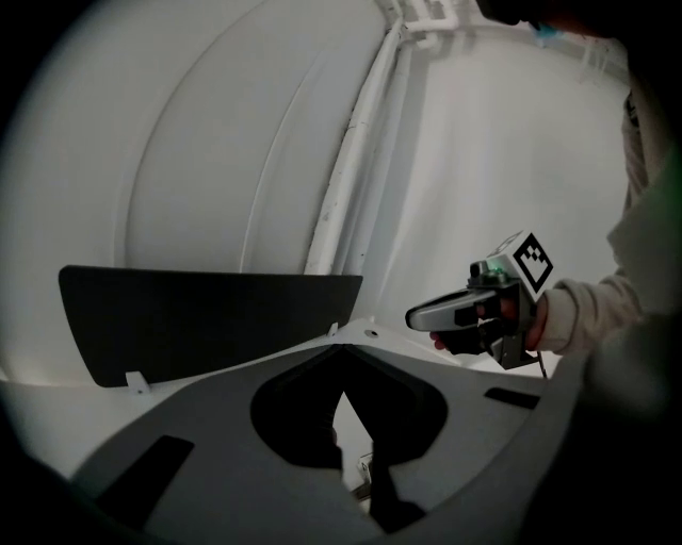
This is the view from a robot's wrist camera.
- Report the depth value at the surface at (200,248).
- 29.5cm
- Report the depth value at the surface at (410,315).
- 18.4cm
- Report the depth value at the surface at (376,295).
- 92.8cm
